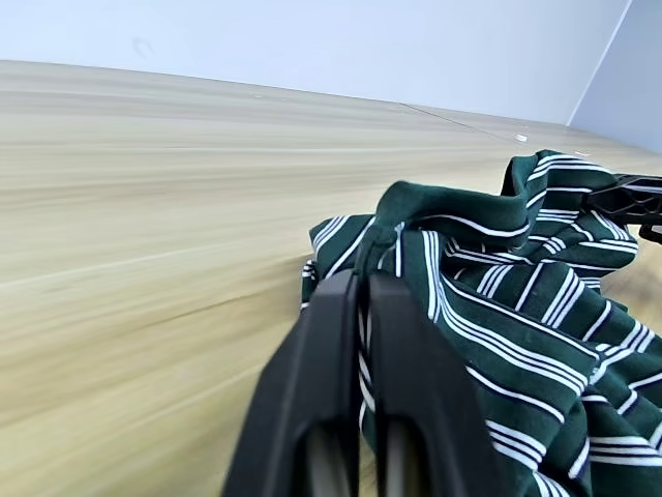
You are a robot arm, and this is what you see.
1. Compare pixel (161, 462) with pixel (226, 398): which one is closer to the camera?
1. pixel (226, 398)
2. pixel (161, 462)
2
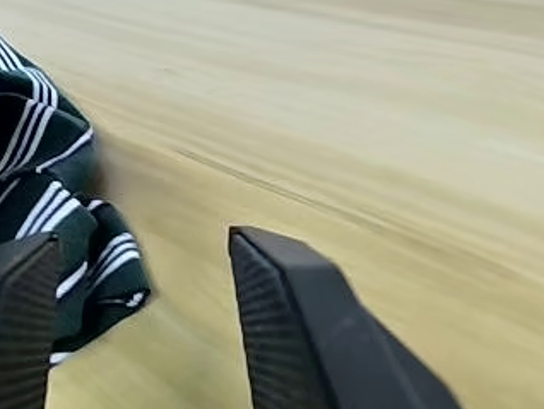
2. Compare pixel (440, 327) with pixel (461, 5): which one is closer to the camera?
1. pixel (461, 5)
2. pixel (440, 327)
2
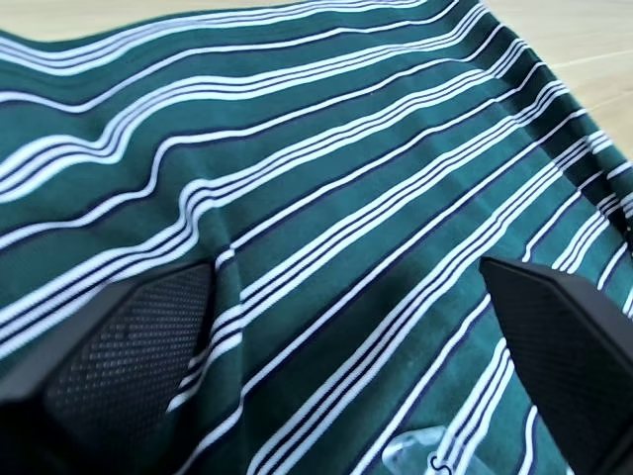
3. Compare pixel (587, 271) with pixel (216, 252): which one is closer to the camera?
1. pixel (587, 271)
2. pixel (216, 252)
2
